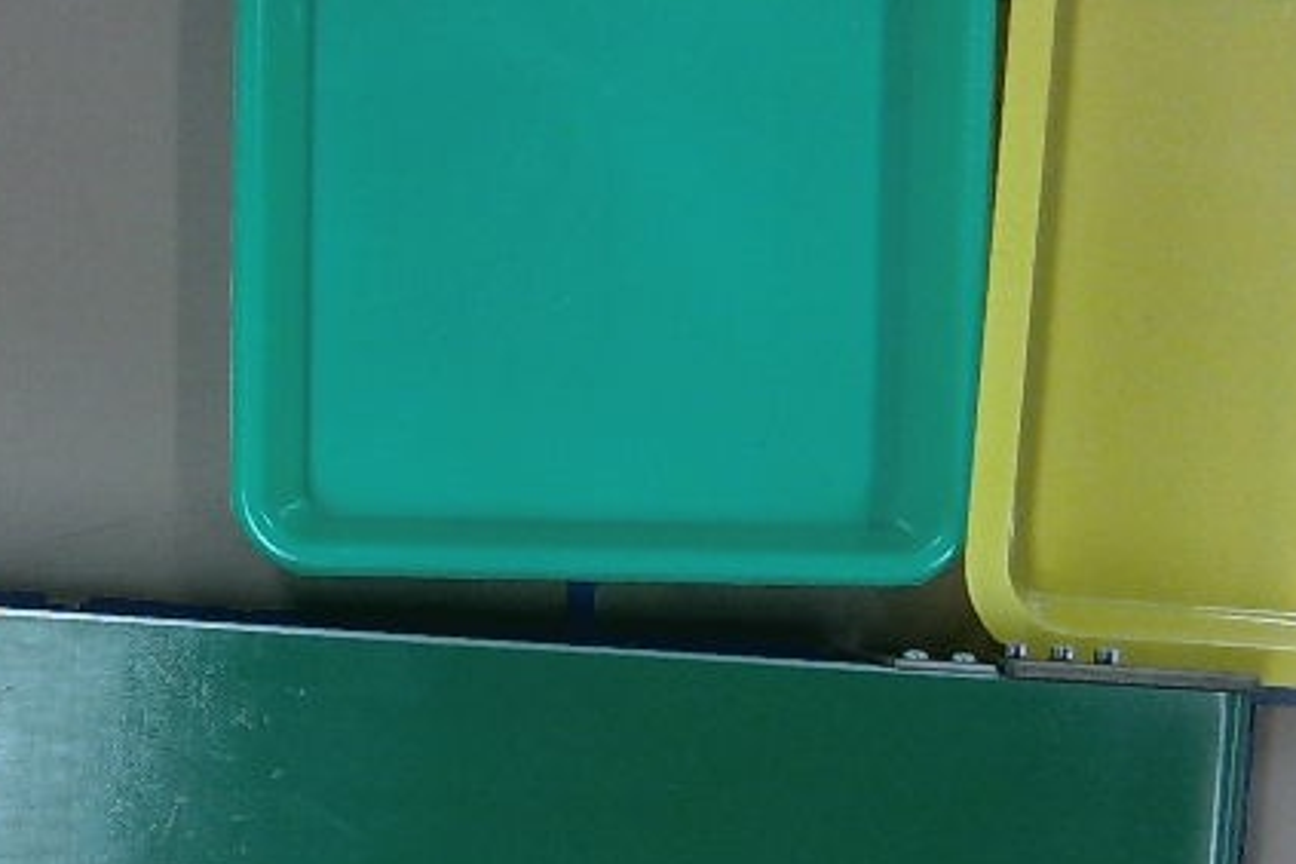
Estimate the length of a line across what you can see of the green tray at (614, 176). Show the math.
Real size: about 24.9 cm
Opposite edges: (238, 230), (986, 243)
Apparent size = sqrt((986 - 238)^2 + (243 - 230)^2) = 748 px
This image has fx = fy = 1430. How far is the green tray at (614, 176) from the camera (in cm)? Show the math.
Depth = focal length * real size / apparent size = 1430 * 24.9 / 748 = 47.6 cm
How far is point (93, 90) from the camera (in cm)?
50.0
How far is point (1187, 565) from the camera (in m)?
0.50
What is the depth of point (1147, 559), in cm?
50.3
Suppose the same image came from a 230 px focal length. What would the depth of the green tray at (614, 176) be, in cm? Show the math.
Depth = focal length * real size / apparent size = 230 * 24.9 / 748 = 7.7 cm
